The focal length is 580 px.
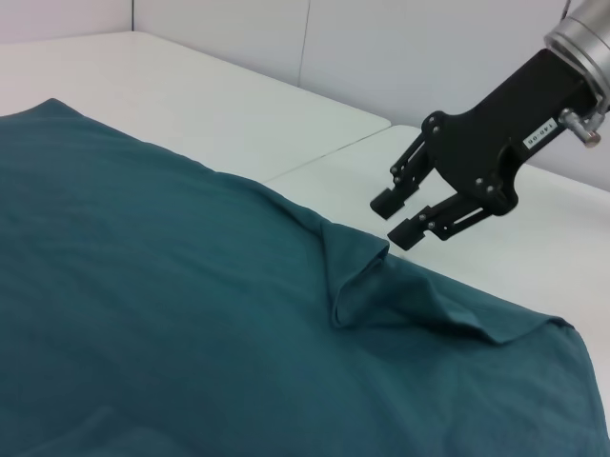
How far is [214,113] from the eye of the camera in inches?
31.82

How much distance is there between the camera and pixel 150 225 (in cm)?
52.6

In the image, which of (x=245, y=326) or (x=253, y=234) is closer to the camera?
(x=245, y=326)

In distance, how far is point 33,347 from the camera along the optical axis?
0.378 m

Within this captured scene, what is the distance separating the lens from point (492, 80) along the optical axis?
0.815 meters

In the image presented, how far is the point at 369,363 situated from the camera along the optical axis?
40.8 cm

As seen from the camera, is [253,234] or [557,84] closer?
[557,84]

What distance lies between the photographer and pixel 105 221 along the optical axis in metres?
0.521

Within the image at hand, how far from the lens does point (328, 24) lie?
0.917m

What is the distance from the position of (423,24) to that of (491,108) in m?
0.499

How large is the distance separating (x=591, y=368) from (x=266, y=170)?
0.386 meters

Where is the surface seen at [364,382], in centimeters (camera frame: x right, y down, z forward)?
(4.4, 10.2, 39.2)

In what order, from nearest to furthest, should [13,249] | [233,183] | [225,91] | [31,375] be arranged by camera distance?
[31,375], [13,249], [233,183], [225,91]

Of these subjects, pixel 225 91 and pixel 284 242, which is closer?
pixel 284 242

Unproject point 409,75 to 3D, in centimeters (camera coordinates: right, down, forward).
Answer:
(16.6, -23.5, 87.7)

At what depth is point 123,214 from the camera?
536mm

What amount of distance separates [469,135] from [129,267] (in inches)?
10.95

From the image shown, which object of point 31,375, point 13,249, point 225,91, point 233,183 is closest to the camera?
point 31,375

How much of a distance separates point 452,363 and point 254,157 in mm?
369

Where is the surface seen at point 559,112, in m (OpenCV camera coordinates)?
(0.164, -0.075, 0.368)

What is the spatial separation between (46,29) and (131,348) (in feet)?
2.597

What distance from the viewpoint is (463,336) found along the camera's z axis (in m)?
0.448

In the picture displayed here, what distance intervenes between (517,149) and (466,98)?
0.491m
